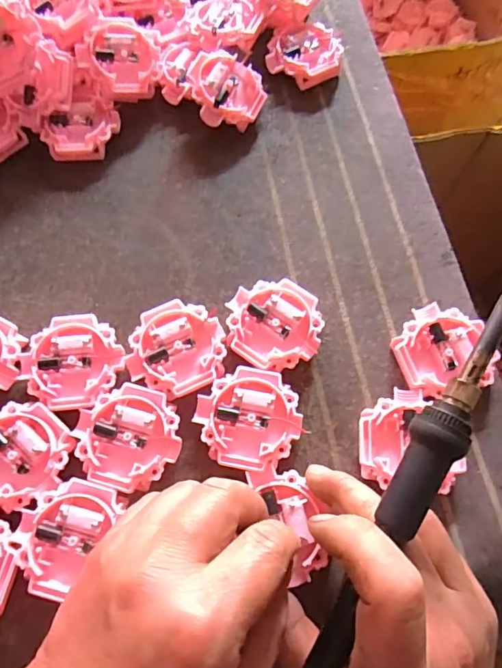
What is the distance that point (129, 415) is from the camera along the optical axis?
9.72 inches

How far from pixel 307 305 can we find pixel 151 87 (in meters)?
0.194

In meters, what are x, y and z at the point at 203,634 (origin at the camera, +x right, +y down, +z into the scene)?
(-0.015, 0.095, 0.150)

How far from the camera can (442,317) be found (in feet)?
0.878

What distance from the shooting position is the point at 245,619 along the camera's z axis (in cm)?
16.1

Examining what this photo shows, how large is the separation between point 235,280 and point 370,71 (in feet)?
0.653

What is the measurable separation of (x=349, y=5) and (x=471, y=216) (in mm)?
561

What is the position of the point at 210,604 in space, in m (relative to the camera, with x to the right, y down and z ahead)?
(-0.013, 0.089, 0.156)

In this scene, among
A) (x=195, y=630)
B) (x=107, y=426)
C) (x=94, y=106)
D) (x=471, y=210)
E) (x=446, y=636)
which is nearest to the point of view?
(x=195, y=630)

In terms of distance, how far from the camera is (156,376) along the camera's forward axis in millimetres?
257

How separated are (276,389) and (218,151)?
175mm

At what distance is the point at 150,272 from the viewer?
0.960 ft

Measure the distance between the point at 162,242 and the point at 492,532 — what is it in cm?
24.5

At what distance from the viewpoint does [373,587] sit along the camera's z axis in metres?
0.162

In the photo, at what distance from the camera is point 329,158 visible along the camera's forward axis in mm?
324

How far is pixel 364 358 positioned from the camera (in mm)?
273

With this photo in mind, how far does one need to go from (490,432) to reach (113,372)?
0.207 meters

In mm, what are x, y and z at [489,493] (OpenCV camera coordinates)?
(123, 83, 246)

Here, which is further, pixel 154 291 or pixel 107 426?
pixel 154 291

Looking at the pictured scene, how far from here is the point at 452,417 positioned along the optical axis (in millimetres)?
186

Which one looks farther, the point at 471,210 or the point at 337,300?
the point at 471,210

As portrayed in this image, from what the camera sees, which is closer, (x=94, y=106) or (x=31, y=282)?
(x=31, y=282)

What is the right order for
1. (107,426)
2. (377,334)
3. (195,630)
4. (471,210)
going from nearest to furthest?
(195,630), (107,426), (377,334), (471,210)
